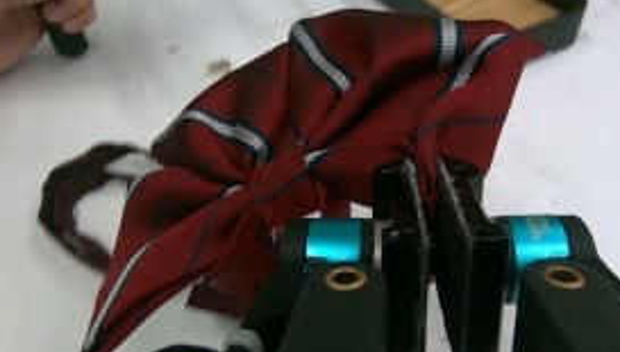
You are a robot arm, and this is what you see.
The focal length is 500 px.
### Say how far the striped fabric located at column 325, row 126 is from the point at column 396, row 278. In m, please.
0.050 m

### What's the camera depth reading for the striped fabric located at column 325, row 126, in m?
0.117 m

### Of the point at column 17, row 344 and the point at column 289, row 12, is the latter farther from the camera?
Yep

### Tell me the distance from the viewpoint to the point at column 153, row 73. In m, please.
0.373 m

### the depth at the point at column 566, row 121, in m?
0.279 m

